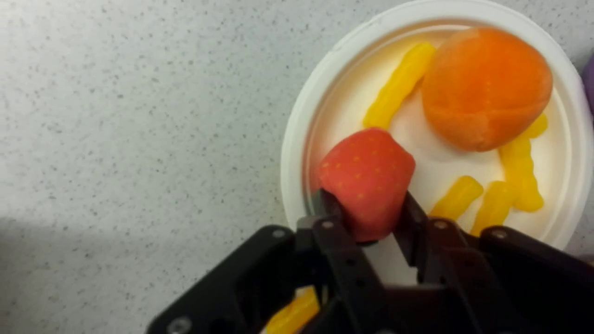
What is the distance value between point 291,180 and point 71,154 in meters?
0.113

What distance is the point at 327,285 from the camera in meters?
0.102

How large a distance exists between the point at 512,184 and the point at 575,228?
61 millimetres

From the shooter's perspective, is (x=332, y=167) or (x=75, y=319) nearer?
(x=332, y=167)

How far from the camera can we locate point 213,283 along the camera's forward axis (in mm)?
96

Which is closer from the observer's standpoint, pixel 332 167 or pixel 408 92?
pixel 332 167

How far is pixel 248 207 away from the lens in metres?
0.189

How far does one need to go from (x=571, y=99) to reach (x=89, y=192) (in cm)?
25.9

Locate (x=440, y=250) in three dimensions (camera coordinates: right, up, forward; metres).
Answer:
(0.044, -0.026, 0.105)

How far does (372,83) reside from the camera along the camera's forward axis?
0.175 metres

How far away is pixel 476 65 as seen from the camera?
0.467ft

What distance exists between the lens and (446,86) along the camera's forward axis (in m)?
0.150

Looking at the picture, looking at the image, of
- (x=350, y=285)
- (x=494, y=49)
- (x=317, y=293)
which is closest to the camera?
(x=350, y=285)

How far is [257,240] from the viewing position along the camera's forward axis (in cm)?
11.6

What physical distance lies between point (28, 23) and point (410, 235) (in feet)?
0.659

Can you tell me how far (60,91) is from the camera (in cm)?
16.9

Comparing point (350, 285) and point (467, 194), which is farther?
point (467, 194)

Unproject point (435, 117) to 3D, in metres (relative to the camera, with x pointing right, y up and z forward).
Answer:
(0.064, 0.023, 0.159)

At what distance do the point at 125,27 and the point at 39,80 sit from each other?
4.9 cm

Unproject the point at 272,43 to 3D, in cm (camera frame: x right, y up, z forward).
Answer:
(-1.4, 6.4, 17.6)

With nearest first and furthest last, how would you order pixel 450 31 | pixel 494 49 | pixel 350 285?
pixel 350 285, pixel 494 49, pixel 450 31

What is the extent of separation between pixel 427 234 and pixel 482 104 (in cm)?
6.4

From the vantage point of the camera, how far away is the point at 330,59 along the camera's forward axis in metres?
0.167
